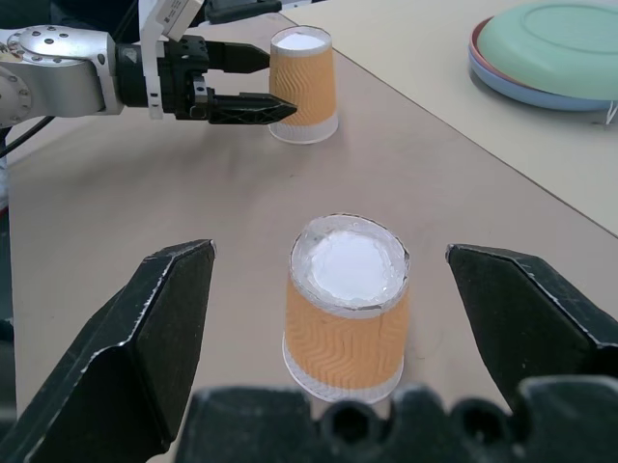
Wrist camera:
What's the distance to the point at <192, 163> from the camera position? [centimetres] 35.5 centimetres
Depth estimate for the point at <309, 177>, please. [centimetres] 33.7 centimetres
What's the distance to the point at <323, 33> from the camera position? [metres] 0.336 metres
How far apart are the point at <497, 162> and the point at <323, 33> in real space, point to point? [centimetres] 19.7 centimetres
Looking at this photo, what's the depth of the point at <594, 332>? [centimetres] 5.9 centimetres
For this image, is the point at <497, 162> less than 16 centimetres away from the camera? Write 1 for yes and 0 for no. 0
